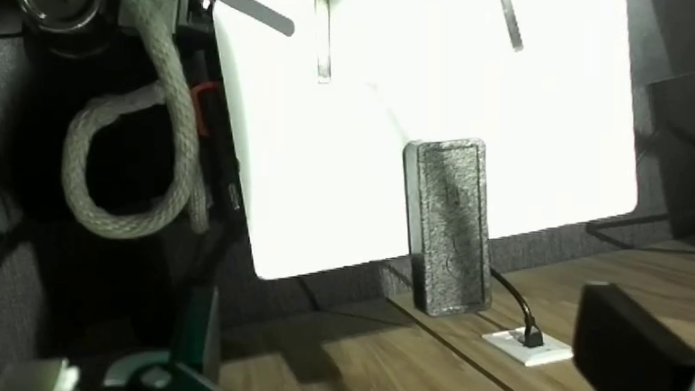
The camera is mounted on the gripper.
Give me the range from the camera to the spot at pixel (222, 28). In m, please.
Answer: The depth is 0.452 m.
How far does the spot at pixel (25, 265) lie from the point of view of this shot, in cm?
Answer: Its depth is about 122.7 cm.
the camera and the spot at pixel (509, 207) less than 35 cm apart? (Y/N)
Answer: N
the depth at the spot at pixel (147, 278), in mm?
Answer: I'd estimate 1287 mm.
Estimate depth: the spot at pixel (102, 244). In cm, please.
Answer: 126.6 cm, roughly.
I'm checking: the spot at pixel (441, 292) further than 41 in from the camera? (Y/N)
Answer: N
